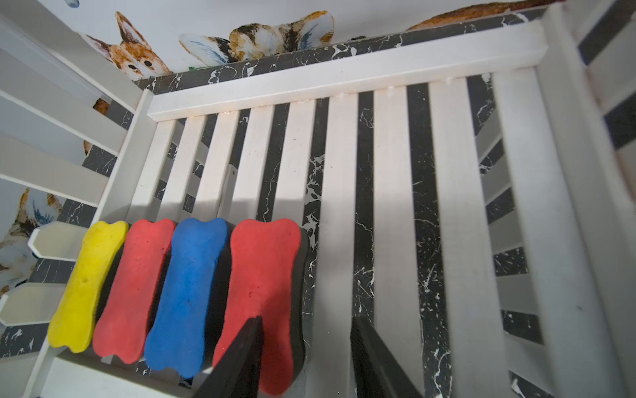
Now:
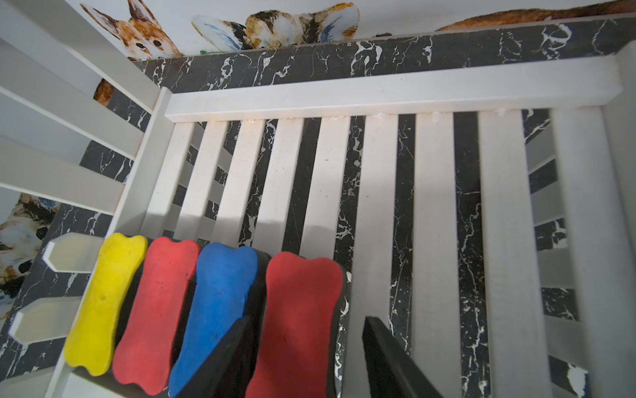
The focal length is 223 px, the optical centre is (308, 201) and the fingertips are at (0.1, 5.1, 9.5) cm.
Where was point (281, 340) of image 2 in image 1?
[247, 296]
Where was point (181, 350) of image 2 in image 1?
[156, 318]
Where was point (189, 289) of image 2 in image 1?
[165, 262]
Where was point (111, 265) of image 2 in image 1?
[93, 250]
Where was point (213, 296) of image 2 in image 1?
[187, 265]
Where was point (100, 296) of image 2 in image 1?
[82, 279]
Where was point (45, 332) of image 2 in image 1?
[30, 316]
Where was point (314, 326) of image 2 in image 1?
[276, 280]
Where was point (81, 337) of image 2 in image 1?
[64, 318]
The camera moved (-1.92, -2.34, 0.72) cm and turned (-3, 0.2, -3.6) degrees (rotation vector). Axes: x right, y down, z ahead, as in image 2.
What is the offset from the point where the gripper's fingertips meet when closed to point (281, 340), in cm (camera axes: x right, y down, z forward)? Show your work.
Match in image 1: (247, 296)
Lens distortion: small
Without the rotation = (247, 296) rotated by (3, -0.2, 3.6) degrees = (242, 279)
Parallax in y = 279 - 340 = -61 px
Pixels from centre = 279 - 201 = 78 px
Depth = (focal length × move down - pixels from centre × move ahead) / parallax = (223 × (-2.34) - 78 × 0.72) / (-61) = (-521.82 - 56.16) / (-61) = -577.98 / (-61) = 9.5 cm
Right of the camera ≈ -1.1 cm
Down from the camera ≈ 5.5 cm
From the fingertips = (right, down, depth) - fingertips = (-1.1, 5.5, 9.5) - (0.1, 5.1, 9.5) = (-1.2, 0.4, 0.0) cm
Would closing now pinch that exact spot? yes
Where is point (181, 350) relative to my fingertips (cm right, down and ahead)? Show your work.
Match in image 1: (156, 318)
Lens distortion: small
Without the rotation = (156, 318) rotated by (3, -0.2, 3.6) degrees = (152, 294)
Parallax in y = 294 - 350 = -56 px
Pixels from centre = 294 - 201 = 93 px
Depth = (focal length × move down - pixels from centre × move ahead) / parallax = (223 × (-2.34) - 93 × 0.72) / (-56) = (-521.82 - 66.96) / (-56) = -588.78 / (-56) = 10.5 cm
Right of the camera ≈ -6.0 cm
Down from the camera ≈ 6.5 cm
From the fingertips = (right, down, depth) - fingertips = (-6.0, 6.5, 10.5) - (0.1, 5.1, 9.5) = (-6.1, 1.4, 1.0) cm
Would closing now pinch that exact spot? no
